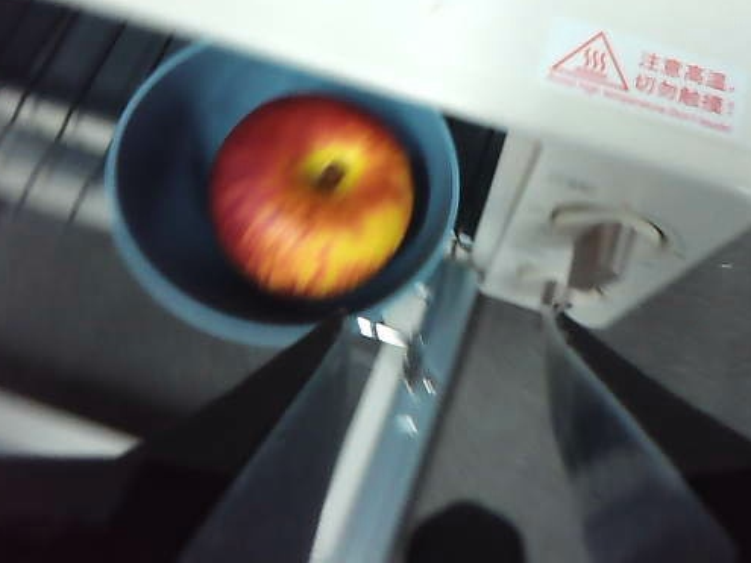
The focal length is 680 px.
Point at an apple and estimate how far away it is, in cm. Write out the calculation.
Pixel: (313, 190)
Endpoints: (210, 197), (413, 197)
Span in pixels = 413 − 210 = 203 px
Actual span ≈ 6.9 cm
Depth = focal length × actual span ÷ span in pixels = 680 × 6.9 ÷ 203 = 23.1 cm
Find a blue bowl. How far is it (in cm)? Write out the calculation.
Pixel: (178, 119)
Endpoints: (107, 156), (438, 257)
Span in pixels = √((438 − 107)² + (257 − 156)²) = 346 px
Actual span ≈ 11.8 cm
Depth = focal length × actual span ÷ span in pixels = 680 × 11.8 ÷ 346 = 23.2 cm
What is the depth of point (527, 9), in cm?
19.1
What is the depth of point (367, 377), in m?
0.339
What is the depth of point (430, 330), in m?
0.320
